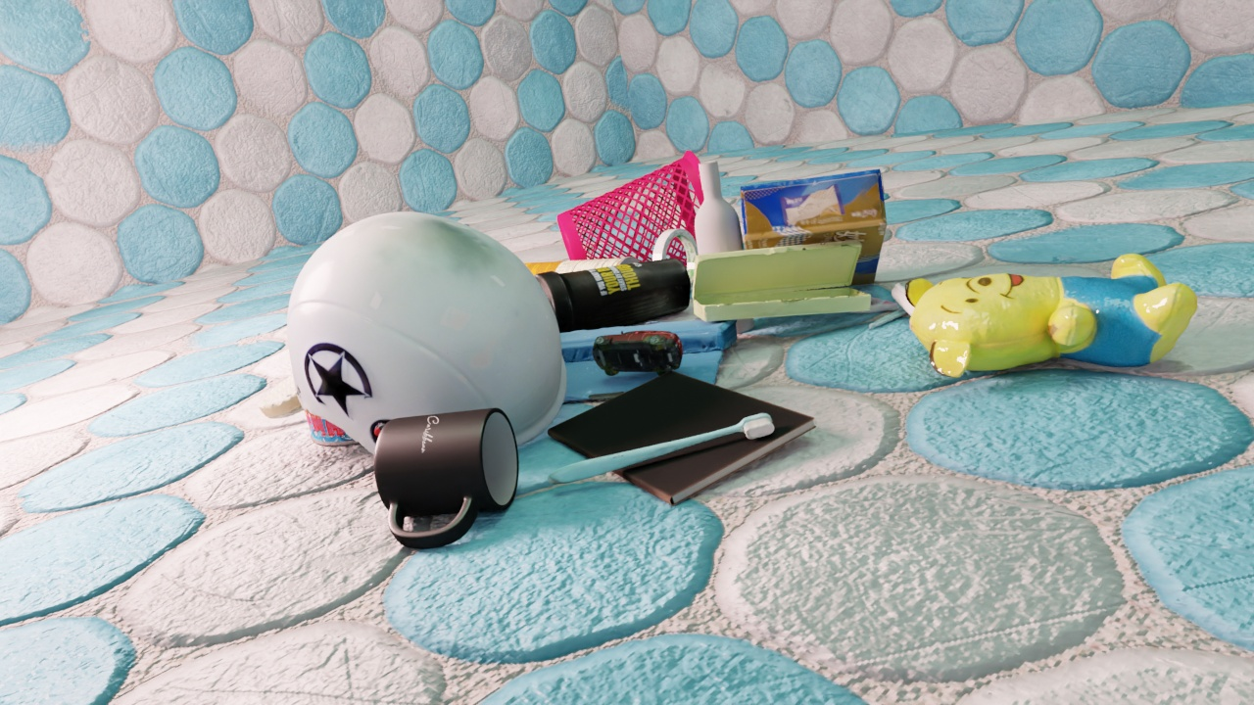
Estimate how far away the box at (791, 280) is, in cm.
99.3
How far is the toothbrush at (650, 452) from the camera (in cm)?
69.7
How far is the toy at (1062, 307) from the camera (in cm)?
77.0
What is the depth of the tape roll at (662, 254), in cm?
125.9
